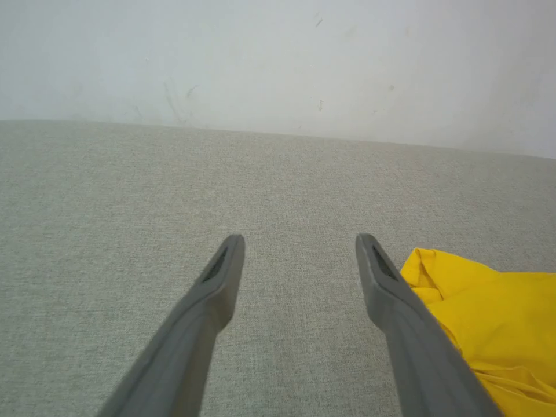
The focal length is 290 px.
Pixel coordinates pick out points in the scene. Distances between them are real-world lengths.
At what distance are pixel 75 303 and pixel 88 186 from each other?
130 millimetres

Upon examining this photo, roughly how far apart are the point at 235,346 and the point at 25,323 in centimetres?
13.1

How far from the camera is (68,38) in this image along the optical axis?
454mm

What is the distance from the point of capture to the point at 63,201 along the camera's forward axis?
0.272 meters

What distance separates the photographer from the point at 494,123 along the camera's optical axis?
1.849 ft

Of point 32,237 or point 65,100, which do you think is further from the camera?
point 65,100

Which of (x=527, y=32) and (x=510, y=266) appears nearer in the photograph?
(x=510, y=266)

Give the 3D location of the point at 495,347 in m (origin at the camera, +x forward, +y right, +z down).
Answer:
(0.167, 0.138, 0.089)

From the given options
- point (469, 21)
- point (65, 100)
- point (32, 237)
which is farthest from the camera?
point (65, 100)

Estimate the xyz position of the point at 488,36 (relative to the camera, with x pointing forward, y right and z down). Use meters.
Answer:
(0.443, 0.365, -0.300)

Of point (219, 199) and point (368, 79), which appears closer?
point (219, 199)

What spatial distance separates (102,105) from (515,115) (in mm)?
820

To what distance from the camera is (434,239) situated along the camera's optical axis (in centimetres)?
25.9

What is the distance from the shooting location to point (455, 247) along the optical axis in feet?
0.834

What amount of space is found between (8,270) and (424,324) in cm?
27.2

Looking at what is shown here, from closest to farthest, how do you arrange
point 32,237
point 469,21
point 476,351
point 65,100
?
point 476,351 < point 32,237 < point 469,21 < point 65,100

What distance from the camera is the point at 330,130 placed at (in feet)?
1.861

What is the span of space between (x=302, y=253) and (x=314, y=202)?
68 mm

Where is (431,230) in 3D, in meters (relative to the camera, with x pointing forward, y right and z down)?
(0.268, 0.151, 0.022)

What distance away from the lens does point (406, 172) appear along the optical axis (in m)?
0.349

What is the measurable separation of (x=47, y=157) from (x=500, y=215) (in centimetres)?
50.0

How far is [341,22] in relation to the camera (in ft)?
1.420

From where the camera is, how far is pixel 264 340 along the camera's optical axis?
0.188 meters
